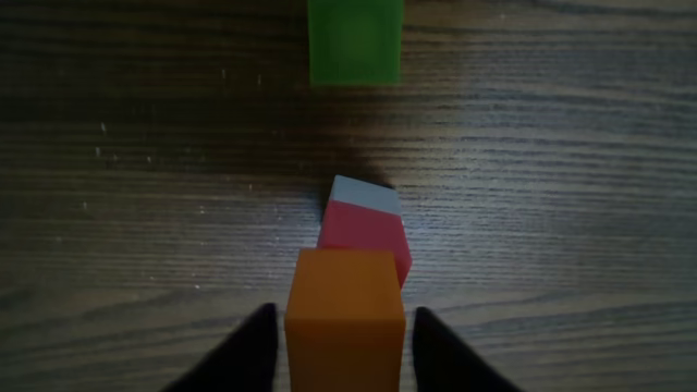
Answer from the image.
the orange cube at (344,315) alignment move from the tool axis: Right: 0.001 metres / up: 0.018 metres
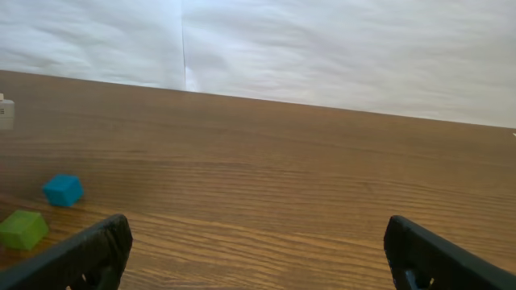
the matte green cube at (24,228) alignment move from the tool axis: Left: 0.228 metres / down: 0.116 metres
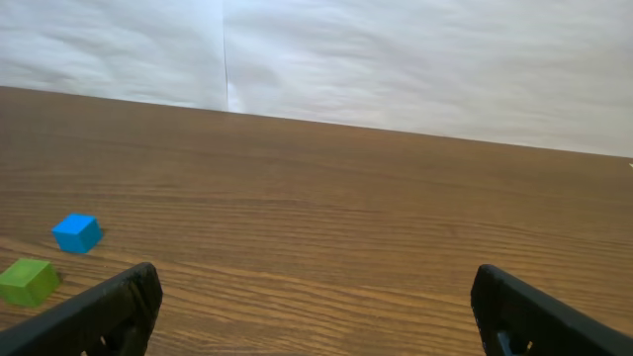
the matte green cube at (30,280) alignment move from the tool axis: Left: 0.228 metres / down: 0.116 metres
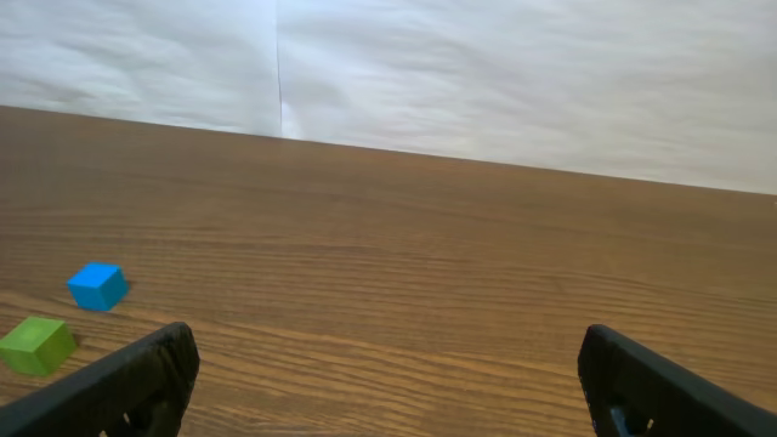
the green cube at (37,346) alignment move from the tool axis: Left: 0.227 metres / down: 0.117 metres
